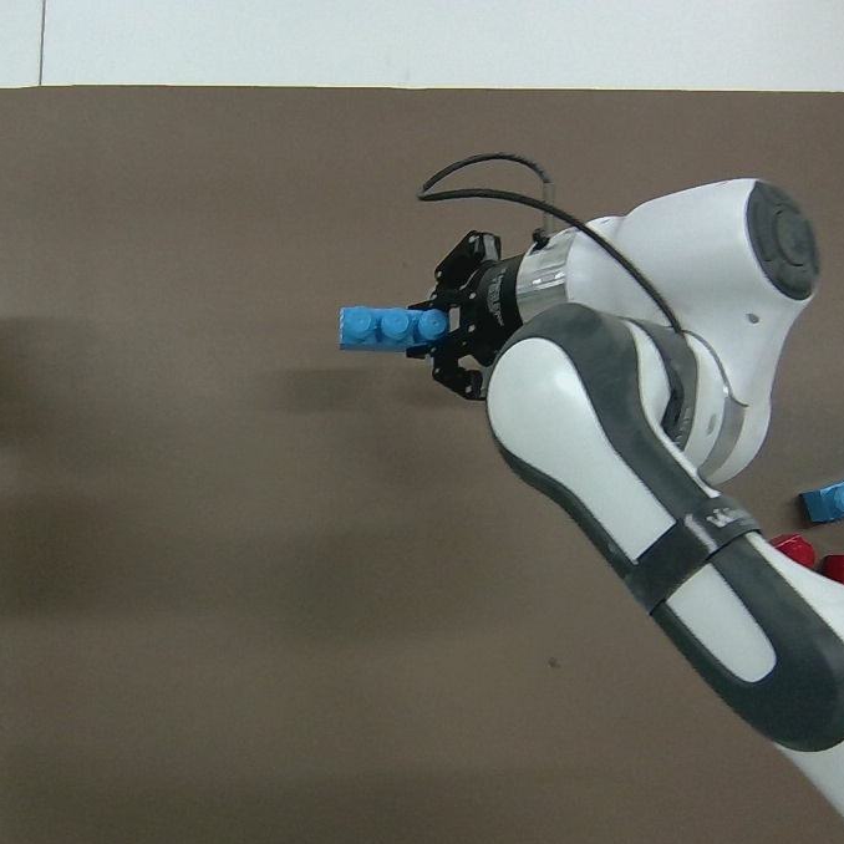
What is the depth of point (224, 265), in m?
0.88
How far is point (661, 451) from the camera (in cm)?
41.3
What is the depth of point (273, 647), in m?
0.84
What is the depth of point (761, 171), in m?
0.89
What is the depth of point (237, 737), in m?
0.82
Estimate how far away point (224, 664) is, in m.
0.84
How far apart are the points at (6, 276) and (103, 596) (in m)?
0.34
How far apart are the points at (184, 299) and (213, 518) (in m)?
0.23
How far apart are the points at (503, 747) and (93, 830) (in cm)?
40.1
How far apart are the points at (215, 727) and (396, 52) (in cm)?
72.1
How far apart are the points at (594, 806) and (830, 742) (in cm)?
50.2
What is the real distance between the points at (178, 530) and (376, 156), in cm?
43.6
